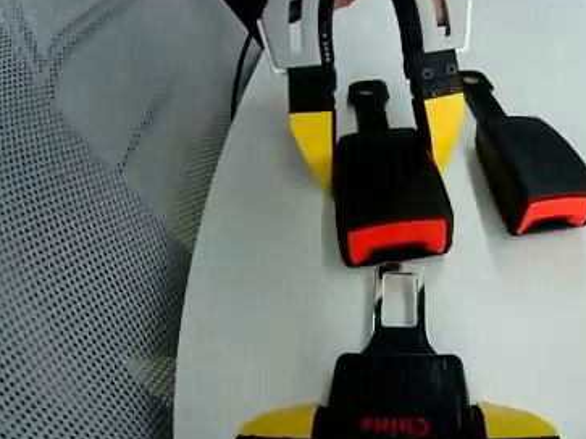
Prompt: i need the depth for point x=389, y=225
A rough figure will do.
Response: about 13 cm

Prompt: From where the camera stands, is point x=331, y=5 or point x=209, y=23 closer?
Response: point x=331, y=5

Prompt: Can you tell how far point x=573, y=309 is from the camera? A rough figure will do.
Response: about 11 cm

